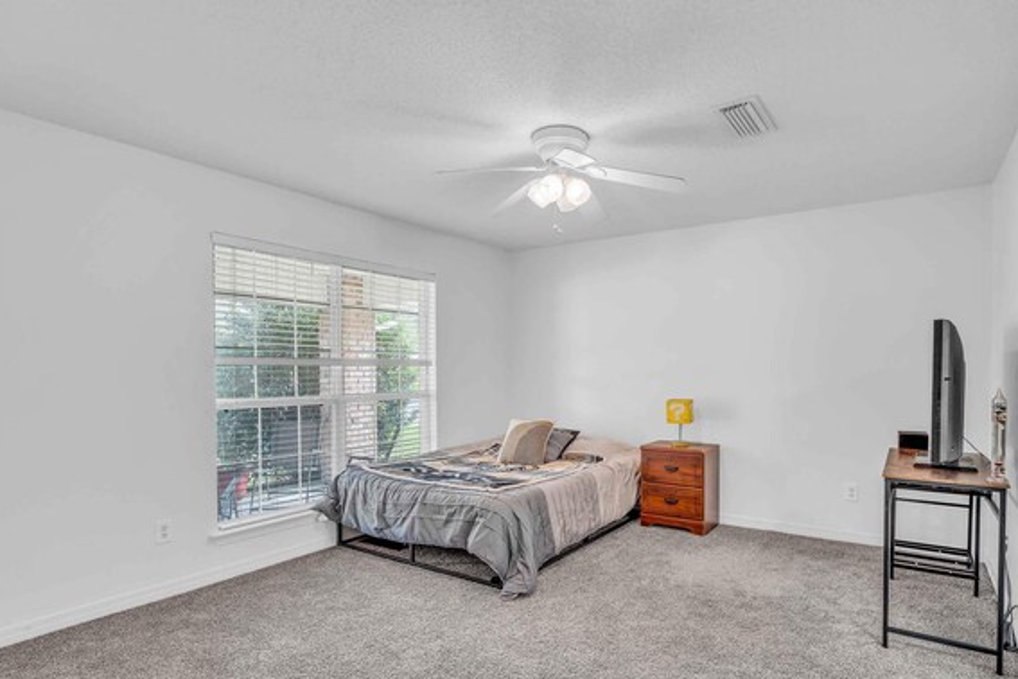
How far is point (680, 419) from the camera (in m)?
4.72
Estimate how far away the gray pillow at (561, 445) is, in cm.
489.5
